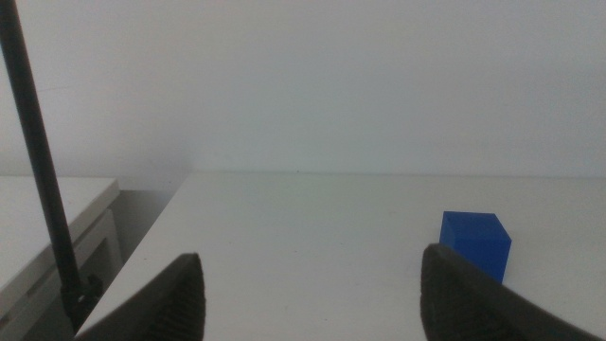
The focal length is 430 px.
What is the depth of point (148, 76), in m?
0.626
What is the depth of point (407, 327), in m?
0.368
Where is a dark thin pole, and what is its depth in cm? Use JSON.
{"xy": [11, 34], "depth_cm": 38.8}
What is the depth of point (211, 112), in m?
0.642
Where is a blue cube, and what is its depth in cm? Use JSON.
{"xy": [474, 235], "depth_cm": 39.1}
